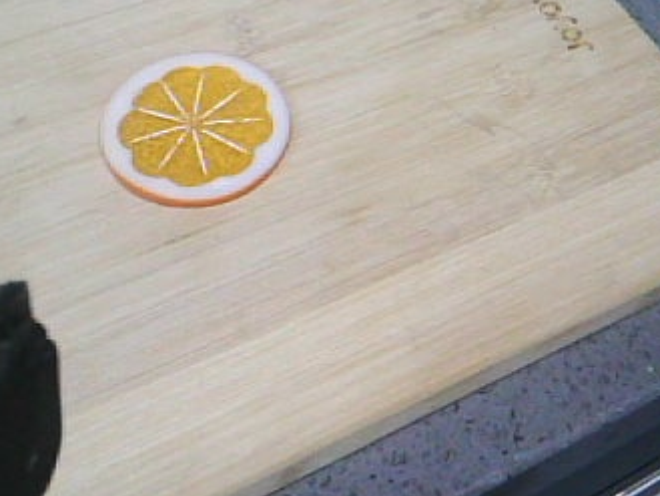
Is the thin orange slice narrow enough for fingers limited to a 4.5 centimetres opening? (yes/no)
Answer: No
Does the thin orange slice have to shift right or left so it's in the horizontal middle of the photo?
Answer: right
